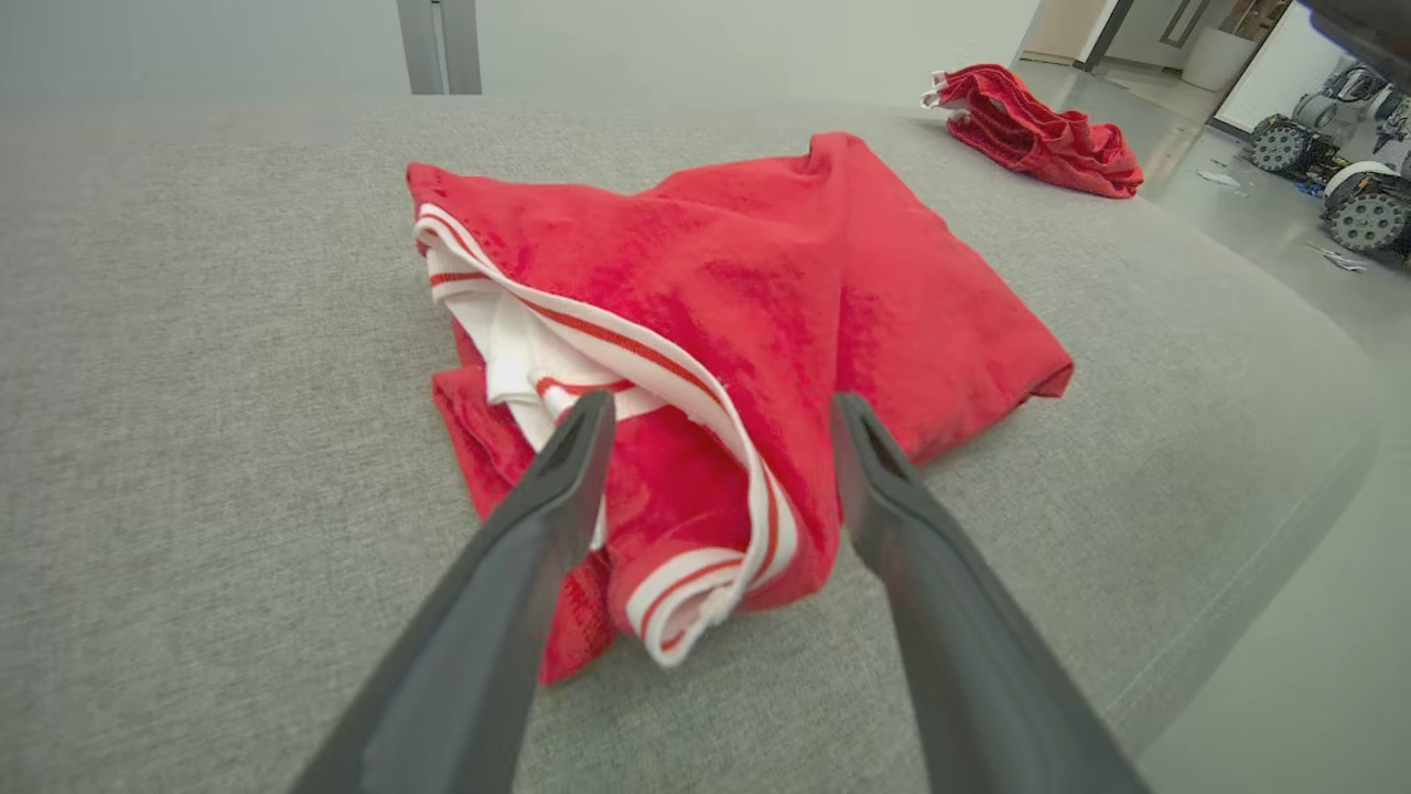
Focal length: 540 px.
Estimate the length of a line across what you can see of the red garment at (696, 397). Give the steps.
True size ≈ 20.7 cm
Endpoints: (447, 427), (1065, 353)
Size in pixels = √((1065 - 447)² + (427 - 353)²) = 622 px
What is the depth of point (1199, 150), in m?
2.637
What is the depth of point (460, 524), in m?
0.144
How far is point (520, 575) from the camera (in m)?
0.068
